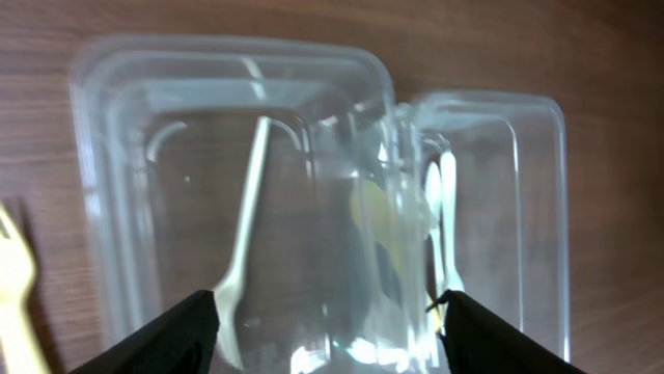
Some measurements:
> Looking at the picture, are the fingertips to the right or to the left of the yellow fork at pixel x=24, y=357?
right
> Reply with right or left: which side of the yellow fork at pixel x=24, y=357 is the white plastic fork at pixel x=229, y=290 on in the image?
right
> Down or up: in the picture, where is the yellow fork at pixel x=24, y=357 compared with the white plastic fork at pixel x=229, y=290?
down
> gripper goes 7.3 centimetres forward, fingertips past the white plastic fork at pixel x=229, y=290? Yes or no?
no
